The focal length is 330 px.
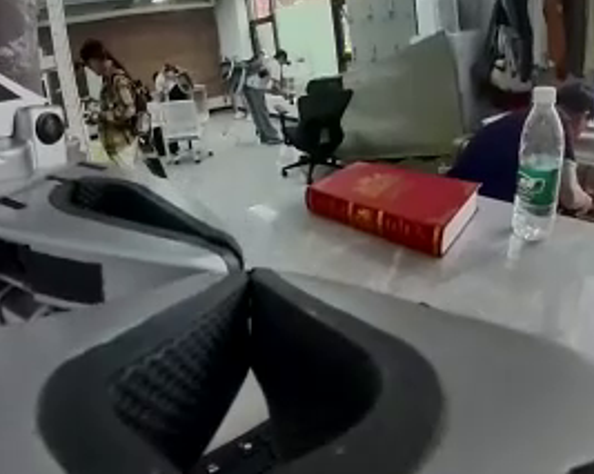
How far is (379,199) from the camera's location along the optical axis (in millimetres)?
590

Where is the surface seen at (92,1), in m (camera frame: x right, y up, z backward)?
(-3.004, 3.228, -3.463)

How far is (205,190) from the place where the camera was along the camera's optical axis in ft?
10.875

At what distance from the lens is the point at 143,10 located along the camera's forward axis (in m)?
3.840

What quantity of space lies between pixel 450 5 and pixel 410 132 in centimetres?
117.6

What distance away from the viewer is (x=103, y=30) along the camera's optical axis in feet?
12.280

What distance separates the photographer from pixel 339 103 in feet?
8.975

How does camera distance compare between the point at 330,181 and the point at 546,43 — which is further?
the point at 546,43

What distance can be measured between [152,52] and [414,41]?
12.339 ft

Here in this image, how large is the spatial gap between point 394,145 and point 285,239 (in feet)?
9.334

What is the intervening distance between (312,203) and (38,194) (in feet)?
1.850

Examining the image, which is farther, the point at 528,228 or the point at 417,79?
the point at 417,79

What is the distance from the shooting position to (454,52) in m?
2.307

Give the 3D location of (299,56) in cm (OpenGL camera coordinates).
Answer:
(9.0, 261.6, -448.5)

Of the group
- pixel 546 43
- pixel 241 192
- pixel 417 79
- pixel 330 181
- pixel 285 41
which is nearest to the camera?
pixel 330 181

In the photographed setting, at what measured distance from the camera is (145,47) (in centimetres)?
410.0

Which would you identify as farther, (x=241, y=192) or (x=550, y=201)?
(x=241, y=192)

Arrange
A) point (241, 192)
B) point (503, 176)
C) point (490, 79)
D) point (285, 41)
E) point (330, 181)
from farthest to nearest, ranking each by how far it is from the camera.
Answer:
point (285, 41) → point (241, 192) → point (490, 79) → point (503, 176) → point (330, 181)

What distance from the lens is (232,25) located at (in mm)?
4291

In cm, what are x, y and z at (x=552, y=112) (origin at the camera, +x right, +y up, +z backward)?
(37.0, 14.3, -40.9)

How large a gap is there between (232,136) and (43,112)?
5.199 meters

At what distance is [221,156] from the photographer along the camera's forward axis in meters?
4.216

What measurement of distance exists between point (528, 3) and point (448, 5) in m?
0.697
